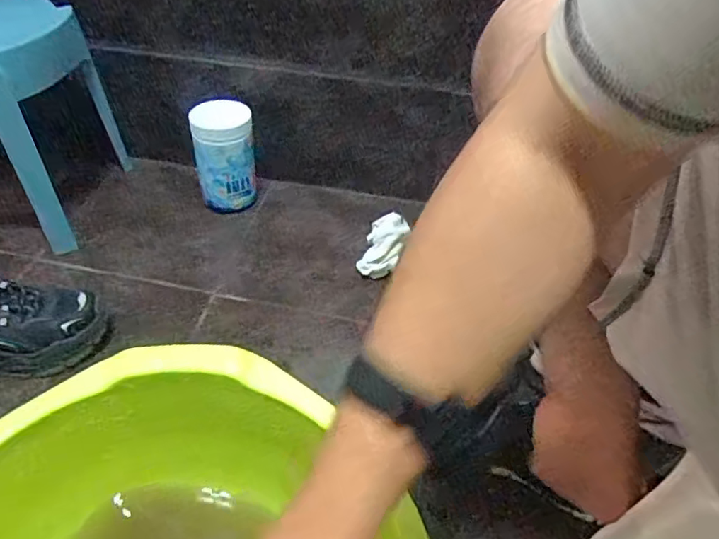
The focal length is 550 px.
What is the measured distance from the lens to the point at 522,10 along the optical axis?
0.445 metres

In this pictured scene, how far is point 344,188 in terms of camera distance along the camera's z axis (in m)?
1.023

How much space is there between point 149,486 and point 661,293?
1.580 ft

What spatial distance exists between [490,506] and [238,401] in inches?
11.61

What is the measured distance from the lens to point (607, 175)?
0.269m

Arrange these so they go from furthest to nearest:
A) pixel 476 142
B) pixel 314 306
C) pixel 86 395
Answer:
pixel 314 306
pixel 86 395
pixel 476 142

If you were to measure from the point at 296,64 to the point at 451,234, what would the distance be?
2.292ft

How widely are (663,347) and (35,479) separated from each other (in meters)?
0.507

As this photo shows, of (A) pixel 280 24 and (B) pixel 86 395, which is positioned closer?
(B) pixel 86 395

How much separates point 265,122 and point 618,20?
0.790 meters

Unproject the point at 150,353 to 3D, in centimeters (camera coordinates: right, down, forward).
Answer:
(-18.6, 7.4, 47.2)

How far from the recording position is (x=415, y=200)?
990mm

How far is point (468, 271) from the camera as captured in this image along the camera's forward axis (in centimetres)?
27.9

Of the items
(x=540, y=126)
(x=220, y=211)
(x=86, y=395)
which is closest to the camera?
(x=540, y=126)

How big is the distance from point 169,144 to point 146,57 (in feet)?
0.666

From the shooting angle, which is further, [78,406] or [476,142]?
[78,406]

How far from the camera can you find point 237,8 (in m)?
0.795

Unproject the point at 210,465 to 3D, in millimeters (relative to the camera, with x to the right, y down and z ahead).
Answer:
(-152, 199, 541)

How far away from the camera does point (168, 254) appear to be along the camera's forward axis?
33.12 inches

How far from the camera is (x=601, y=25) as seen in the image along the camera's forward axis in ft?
0.784

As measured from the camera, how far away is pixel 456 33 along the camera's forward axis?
840 mm

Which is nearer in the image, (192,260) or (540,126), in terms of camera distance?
(540,126)

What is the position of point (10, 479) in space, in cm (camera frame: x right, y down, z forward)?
(-29.4, 17.7, 43.2)
